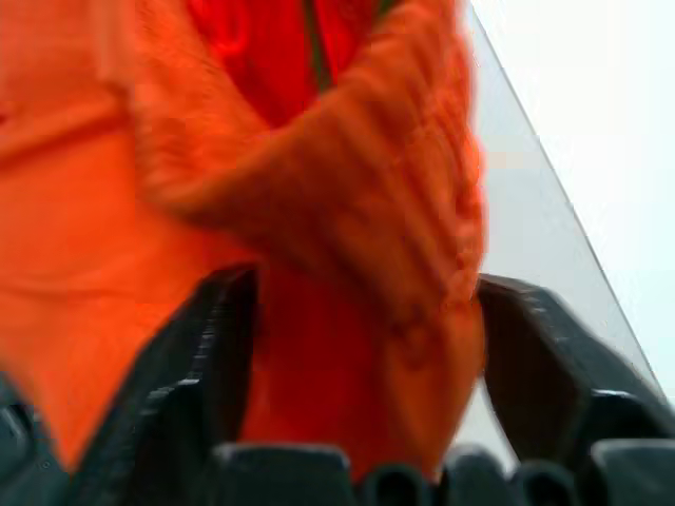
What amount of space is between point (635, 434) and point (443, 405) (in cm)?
3.0

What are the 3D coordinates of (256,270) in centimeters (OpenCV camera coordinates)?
(-1.5, 0.4, 8.4)

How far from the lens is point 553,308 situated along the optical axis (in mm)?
74

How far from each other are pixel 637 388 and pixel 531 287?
23mm

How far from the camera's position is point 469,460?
0.202ft

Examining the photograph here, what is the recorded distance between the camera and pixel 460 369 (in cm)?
7.8

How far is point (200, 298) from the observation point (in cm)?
7.5

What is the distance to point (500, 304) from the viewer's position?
0.252ft

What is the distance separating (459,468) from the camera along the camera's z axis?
0.061m

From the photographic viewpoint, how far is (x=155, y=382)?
2.42 inches

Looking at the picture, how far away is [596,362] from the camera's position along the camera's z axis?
2.53 inches

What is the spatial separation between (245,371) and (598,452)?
2.36 inches

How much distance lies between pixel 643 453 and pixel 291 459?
48mm

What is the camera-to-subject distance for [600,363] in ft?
0.211

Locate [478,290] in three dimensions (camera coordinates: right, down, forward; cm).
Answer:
(2.8, 0.7, 8.0)

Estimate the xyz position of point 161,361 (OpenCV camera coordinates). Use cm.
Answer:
(-2.7, 1.7, 6.4)

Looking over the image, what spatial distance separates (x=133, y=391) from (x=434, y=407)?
0.173 feet
